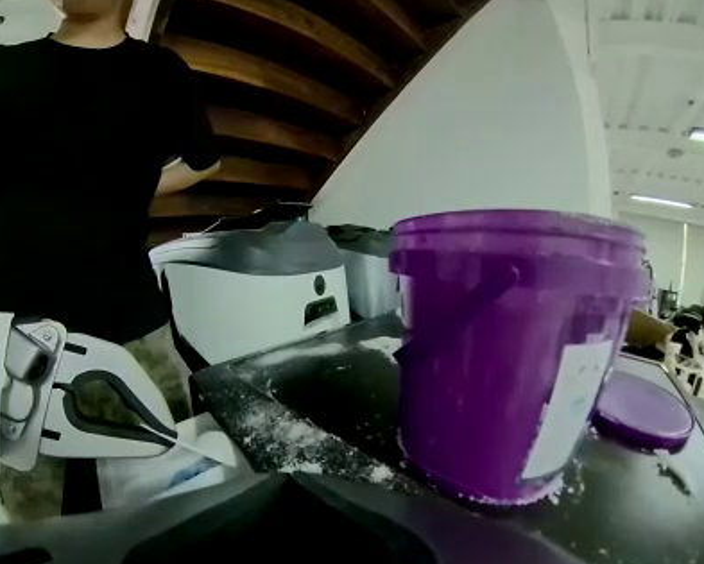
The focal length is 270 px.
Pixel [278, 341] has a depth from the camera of 58.8 cm.
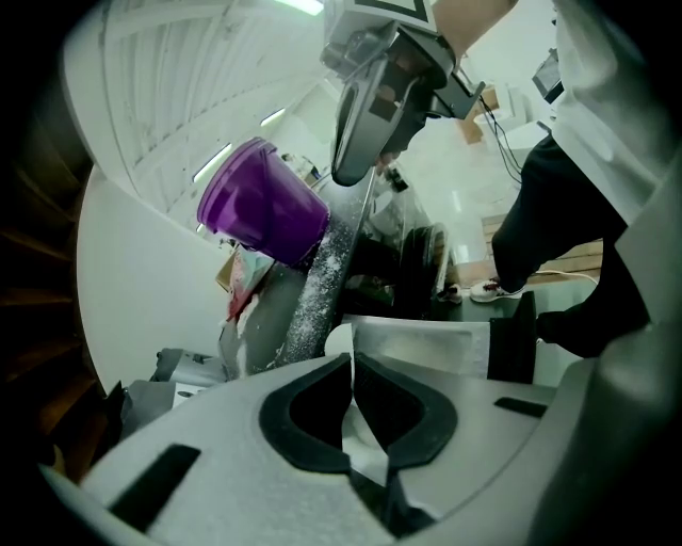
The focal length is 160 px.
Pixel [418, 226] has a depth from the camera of 34.4 cm.
